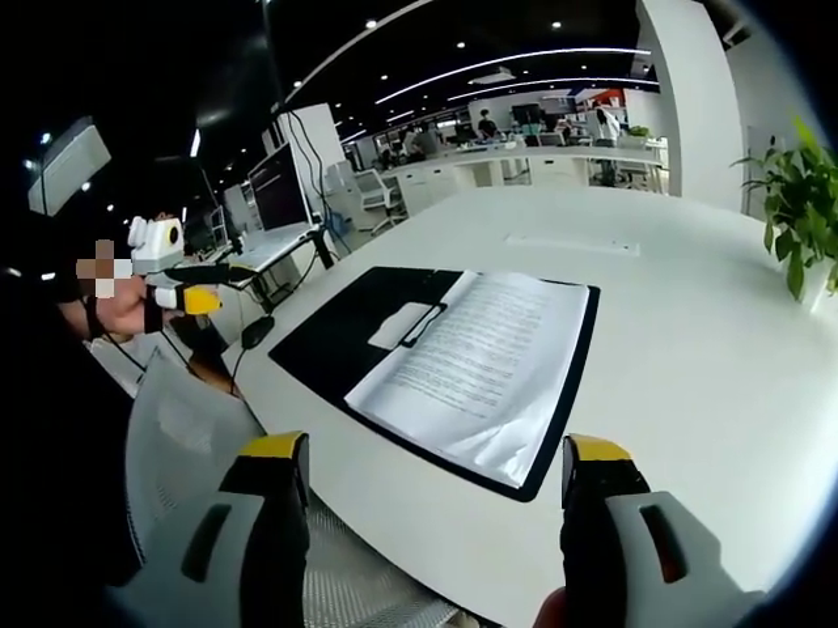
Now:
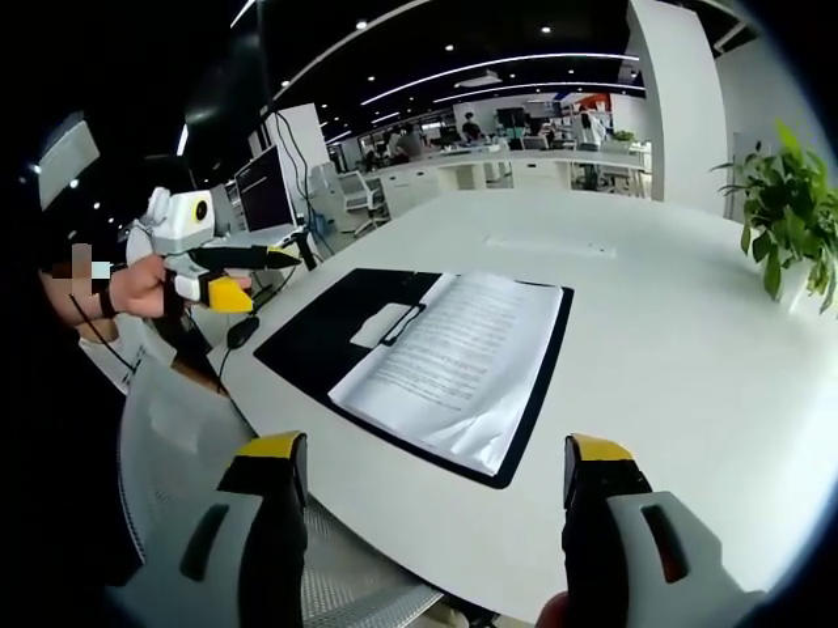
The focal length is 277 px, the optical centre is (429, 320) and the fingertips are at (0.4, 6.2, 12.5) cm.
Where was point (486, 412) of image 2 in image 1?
[512, 421]
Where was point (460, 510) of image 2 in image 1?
[482, 525]
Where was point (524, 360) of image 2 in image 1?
[551, 364]
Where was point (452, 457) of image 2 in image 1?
[476, 468]
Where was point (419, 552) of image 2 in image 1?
[437, 567]
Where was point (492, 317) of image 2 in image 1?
[517, 317]
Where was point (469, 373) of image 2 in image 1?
[494, 378]
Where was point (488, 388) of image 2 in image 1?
[514, 395]
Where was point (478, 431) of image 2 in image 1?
[503, 441]
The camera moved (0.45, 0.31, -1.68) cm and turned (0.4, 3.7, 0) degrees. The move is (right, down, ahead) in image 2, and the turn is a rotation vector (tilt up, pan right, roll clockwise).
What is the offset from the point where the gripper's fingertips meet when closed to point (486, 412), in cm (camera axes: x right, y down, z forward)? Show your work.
Same point in image 1: (512, 421)
Lens distortion: small
Without the rotation = (512, 421) rotated by (-0.4, -3.7, 0) degrees = (493, 421)
Shift in y = 421 - 412 = 9 px, too small to triangulate
Depth ≈ 24.4 cm
Right of the camera ≈ 5.3 cm
Down from the camera ≈ 8.6 cm
Offset = (right, down, depth) - fingertips = (5.3, 8.6, 24.4) - (0.4, 6.2, 12.5) = (4.9, 2.4, 11.9) cm
Would the fingertips close on that exact spot? no
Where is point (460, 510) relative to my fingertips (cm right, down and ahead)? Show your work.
Same point in image 1: (482, 525)
Lens distortion: too large to triangulate
Depth ≈ 18.6 cm
Right of the camera ≈ 2.5 cm
Down from the camera ≈ 15.6 cm
Offset = (right, down, depth) - fingertips = (2.5, 15.6, 18.6) - (0.4, 6.2, 12.5) = (2.1, 9.4, 6.1) cm
Would the fingertips close on that exact spot? no
